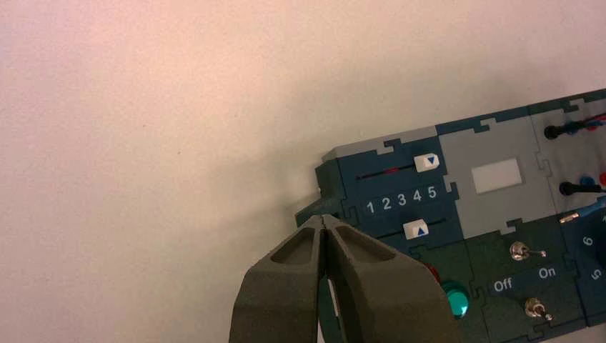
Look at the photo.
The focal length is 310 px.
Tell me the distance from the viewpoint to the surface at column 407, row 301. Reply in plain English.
Roughly 70 mm.
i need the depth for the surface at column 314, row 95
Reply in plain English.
Estimated at 371 mm.
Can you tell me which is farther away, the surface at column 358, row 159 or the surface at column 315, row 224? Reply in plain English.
The surface at column 358, row 159 is deeper.
